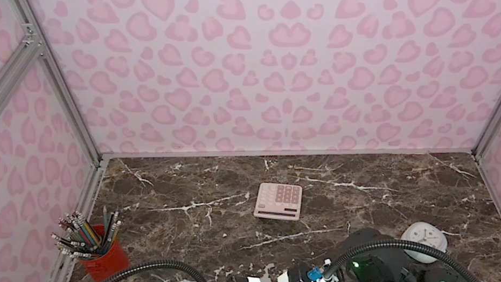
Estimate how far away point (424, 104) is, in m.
1.139
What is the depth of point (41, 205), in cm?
100.5
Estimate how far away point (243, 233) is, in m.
1.049
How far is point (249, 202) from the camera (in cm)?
111.5
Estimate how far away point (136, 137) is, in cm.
122.4
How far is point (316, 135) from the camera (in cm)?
122.1
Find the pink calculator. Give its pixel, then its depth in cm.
(277, 201), 109.3 cm
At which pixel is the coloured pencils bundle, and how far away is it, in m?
(76, 236), 0.864 m
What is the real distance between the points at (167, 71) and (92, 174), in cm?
42.8
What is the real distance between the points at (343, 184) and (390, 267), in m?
0.660
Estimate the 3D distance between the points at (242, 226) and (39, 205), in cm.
50.7
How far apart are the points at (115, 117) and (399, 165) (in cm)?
84.7
